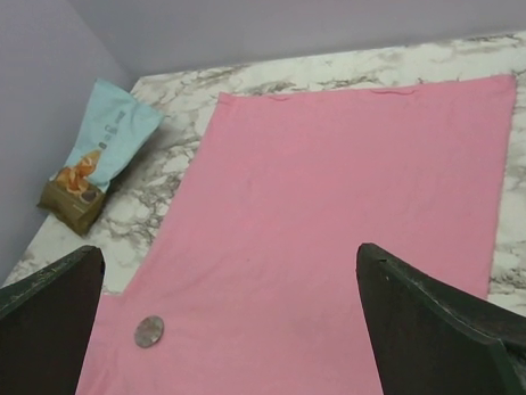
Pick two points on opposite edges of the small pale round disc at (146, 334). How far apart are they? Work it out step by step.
Physical span ≈ 4.5 cm
Opposite edges: (137, 344), (161, 320)
Span in the image = √((161 - 137)² + (344 - 320)²) = 34 px
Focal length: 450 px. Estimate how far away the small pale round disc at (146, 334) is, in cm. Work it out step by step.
Distance = focal length × physical span / span in the image = 450 × 4.5 / 34 = 59.6 cm
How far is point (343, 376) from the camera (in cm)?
45.1
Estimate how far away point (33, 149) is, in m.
0.880
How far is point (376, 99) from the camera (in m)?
0.657
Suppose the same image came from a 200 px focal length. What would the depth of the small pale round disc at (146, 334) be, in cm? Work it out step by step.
Distance = focal length × physical span / span in the image = 200 × 4.5 / 34 = 26.5 cm
